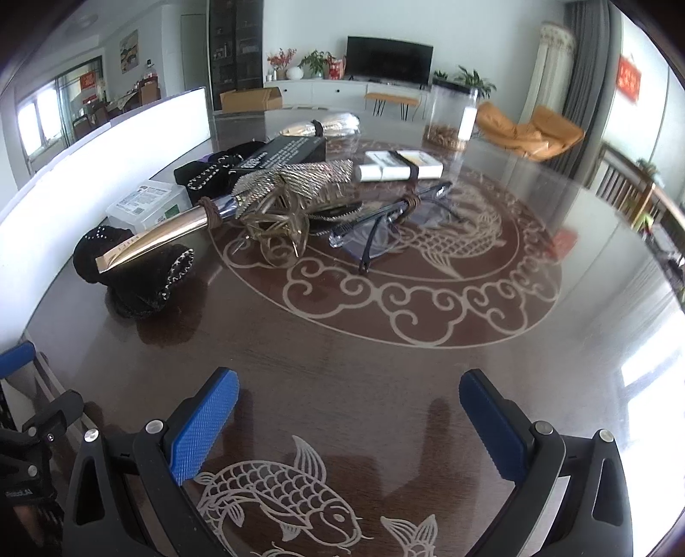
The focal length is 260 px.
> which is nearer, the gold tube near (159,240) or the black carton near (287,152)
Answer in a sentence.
Between the gold tube near (159,240) and the black carton near (287,152), the one closer to the camera is the gold tube.
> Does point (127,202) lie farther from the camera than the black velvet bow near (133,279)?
Yep
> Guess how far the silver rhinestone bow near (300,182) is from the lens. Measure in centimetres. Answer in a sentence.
Seen from the camera, the silver rhinestone bow near (300,182) lies at a depth of 14.2 cm.
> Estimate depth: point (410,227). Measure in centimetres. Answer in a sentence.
Point (410,227) has a depth from the camera of 20.8 cm.
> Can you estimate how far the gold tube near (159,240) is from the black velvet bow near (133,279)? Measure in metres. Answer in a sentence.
Measured point to point, the black velvet bow near (133,279) and the gold tube near (159,240) are 0.032 m apart.
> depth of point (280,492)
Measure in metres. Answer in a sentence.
In camera coordinates, point (280,492) has a depth of 0.088 m.
